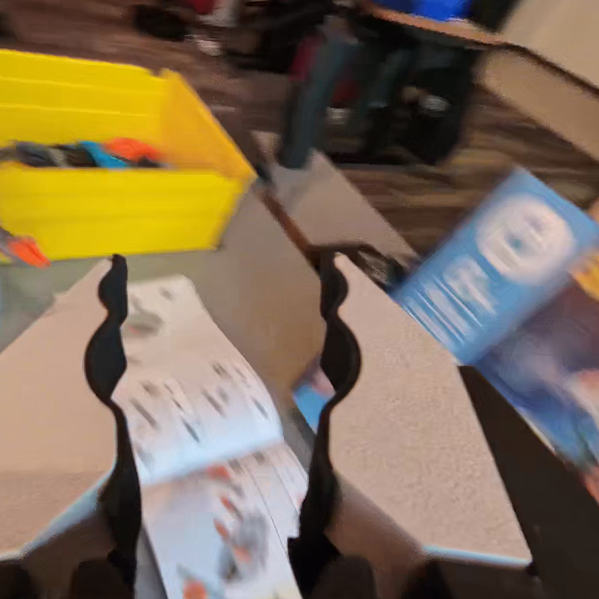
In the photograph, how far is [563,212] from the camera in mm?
310

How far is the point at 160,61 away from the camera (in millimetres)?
2700

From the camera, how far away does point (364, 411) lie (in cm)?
8.5

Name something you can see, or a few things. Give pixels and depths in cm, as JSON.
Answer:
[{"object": "open instruction booklet", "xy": [202, 400], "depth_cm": 36.0}, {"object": "large blue box", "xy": [595, 381], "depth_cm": 28.8}]

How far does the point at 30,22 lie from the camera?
245.5 centimetres

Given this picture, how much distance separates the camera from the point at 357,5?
7.035 feet

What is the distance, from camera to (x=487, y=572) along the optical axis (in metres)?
0.06

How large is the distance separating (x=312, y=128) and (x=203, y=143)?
0.734 feet

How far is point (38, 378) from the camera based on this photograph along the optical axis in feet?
0.28

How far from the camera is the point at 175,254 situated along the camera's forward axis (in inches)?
19.44

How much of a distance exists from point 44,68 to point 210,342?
0.34m

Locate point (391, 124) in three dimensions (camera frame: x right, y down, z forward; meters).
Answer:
(0.442, -0.890, 2.611)

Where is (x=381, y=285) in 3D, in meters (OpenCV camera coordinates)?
(0.088, -0.015, 0.578)
